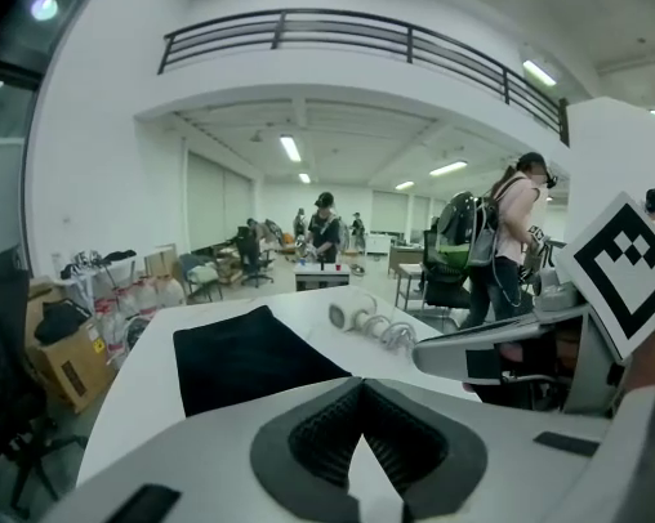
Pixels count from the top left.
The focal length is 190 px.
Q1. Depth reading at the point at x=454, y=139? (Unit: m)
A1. 2.53 m

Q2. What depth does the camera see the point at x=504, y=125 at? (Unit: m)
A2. 1.57 m

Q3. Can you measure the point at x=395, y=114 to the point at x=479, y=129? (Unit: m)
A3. 1.12 m

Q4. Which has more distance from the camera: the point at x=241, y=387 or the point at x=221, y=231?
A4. the point at x=221, y=231

